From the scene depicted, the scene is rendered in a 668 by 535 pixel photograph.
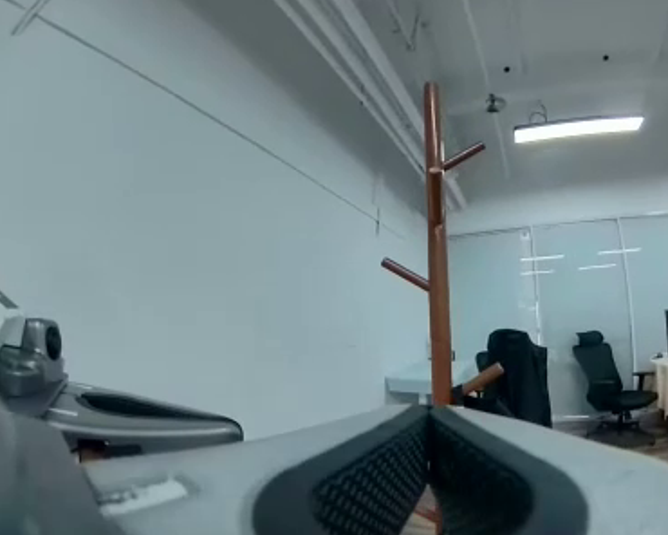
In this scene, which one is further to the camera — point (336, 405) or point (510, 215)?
point (510, 215)

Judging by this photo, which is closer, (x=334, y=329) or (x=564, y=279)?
(x=334, y=329)

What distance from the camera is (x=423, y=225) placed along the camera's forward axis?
130.14 inches

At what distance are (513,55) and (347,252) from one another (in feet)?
8.16

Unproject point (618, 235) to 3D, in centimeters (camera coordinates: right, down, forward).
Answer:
(314.6, -38.2, 196.6)

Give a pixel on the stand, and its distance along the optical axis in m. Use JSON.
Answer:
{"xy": [434, 239], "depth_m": 0.396}

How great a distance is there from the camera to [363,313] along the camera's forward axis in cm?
210.9

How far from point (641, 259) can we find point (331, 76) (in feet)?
12.12

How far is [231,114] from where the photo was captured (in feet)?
4.28

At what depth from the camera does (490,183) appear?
3030mm

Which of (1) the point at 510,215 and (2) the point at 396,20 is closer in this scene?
(2) the point at 396,20

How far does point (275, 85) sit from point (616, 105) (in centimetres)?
352.4

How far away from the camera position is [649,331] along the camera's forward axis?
1.60 metres

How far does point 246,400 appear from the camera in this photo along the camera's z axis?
125.3 centimetres

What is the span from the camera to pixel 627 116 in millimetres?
1207

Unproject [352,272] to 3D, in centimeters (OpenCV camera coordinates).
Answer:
(13.7, 3.4, 204.8)

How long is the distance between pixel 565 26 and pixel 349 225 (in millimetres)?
2665

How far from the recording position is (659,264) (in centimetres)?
159.8
